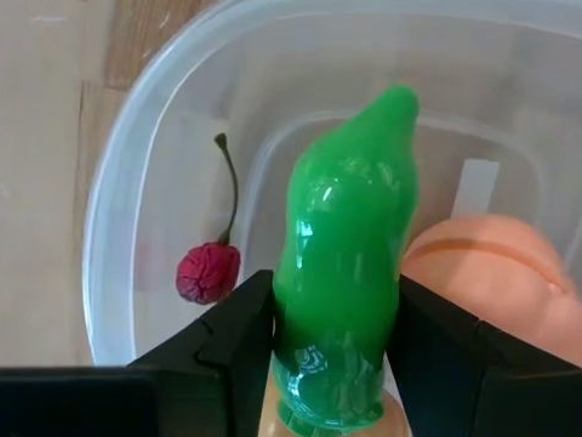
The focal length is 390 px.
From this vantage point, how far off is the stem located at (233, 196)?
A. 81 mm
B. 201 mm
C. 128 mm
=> C. 128 mm
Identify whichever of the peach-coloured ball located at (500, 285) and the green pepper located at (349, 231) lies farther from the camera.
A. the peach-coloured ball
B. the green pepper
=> A. the peach-coloured ball
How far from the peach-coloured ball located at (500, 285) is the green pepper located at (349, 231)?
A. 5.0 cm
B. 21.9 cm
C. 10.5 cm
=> A. 5.0 cm
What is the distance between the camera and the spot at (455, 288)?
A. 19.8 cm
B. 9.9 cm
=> B. 9.9 cm
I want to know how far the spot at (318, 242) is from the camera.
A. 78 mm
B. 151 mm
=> A. 78 mm
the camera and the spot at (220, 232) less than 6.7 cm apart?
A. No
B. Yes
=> A. No
